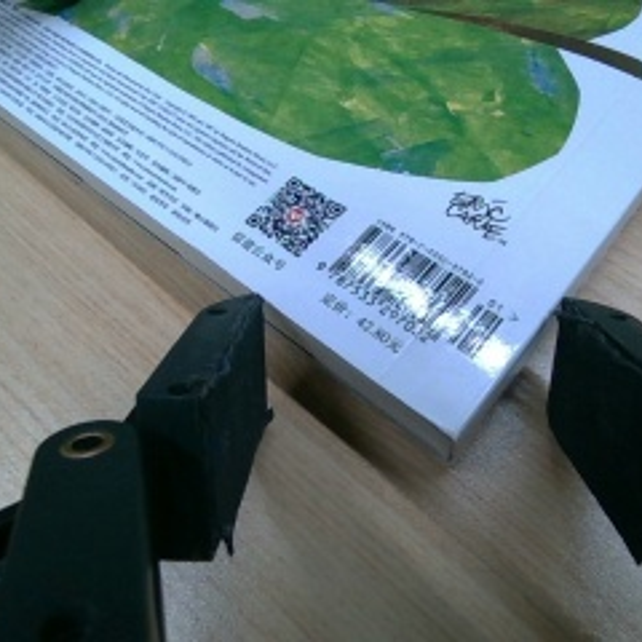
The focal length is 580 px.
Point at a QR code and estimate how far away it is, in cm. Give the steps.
Pixel: (300, 212)
Edges: (273, 238), (319, 193)
Span in the image = sqrt((319 - 273)^2 + (238 - 193)^2) = 64 px
Physical span: about 1.1 cm
Distance from the camera = focal length * physical span / span in the image = 580 * 1.1 / 64 = 10.0 cm
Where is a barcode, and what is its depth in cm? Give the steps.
Pixel: (402, 279)
Edges: (351, 244), (489, 336)
Span in the image = sqrt((489 - 351)^2 + (336 - 244)^2) = 166 px
Physical span: about 2.7 cm
Distance from the camera = focal length * physical span / span in the image = 580 * 2.7 / 166 = 9.4 cm
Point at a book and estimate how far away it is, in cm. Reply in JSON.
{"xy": [391, 159], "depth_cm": 10.3}
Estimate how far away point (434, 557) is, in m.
0.10
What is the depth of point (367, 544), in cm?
9.8
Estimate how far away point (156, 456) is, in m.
0.07
